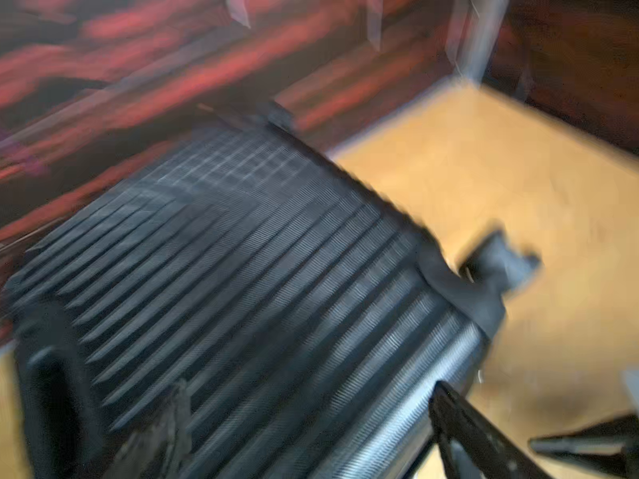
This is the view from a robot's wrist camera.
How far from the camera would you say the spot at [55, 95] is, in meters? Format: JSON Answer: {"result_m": 0.297}
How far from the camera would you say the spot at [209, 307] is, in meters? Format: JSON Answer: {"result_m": 0.215}
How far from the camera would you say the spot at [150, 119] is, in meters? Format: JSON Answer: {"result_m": 0.372}
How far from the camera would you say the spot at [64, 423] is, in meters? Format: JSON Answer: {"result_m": 0.194}
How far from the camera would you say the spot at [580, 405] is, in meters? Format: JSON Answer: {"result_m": 0.332}
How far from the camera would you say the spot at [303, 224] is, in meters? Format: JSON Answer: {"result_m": 0.247}
